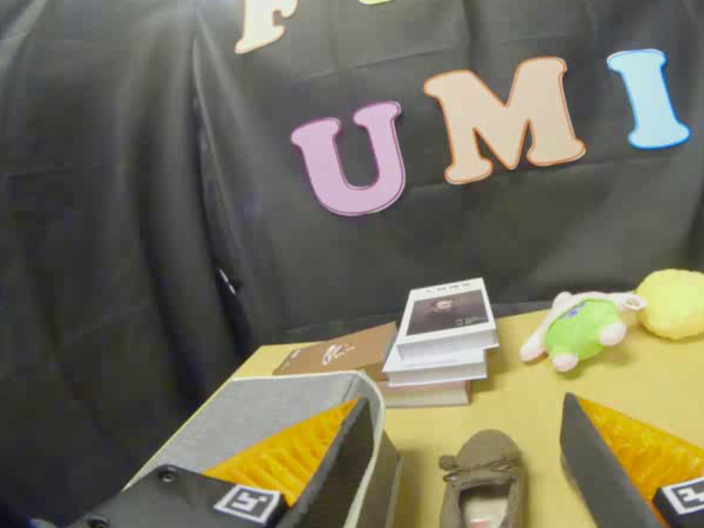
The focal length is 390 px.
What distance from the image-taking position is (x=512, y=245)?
94.8 cm

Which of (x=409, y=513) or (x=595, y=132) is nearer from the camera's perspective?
(x=409, y=513)

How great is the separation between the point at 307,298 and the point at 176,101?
81.6cm

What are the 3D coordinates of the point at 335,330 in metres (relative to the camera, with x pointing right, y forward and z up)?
(-0.057, 1.160, -0.228)

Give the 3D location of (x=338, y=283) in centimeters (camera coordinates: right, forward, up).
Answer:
(-3.9, 112.3, -6.4)

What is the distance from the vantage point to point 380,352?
2.238ft

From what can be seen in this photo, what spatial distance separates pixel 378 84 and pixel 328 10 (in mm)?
358

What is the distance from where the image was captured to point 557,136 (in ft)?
2.669

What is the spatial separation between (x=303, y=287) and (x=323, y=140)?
0.480m

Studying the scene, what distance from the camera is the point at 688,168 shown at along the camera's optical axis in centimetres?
67.2

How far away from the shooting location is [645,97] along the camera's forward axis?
683 millimetres

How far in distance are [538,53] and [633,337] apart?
32.43 inches

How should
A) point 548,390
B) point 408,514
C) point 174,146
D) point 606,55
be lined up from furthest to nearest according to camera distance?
point 174,146
point 606,55
point 548,390
point 408,514

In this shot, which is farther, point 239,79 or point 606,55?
point 239,79

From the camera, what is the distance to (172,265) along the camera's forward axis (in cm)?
100.7

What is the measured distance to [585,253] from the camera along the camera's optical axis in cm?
85.9

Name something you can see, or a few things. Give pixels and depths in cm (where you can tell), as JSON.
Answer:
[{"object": "grey fabric storage box", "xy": [260, 411]}, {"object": "flat brown book", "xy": [336, 353], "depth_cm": 76.2}, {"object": "round yellow fuzzy ball", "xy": [682, 303], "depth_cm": 46.3}]

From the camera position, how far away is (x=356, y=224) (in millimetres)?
1068
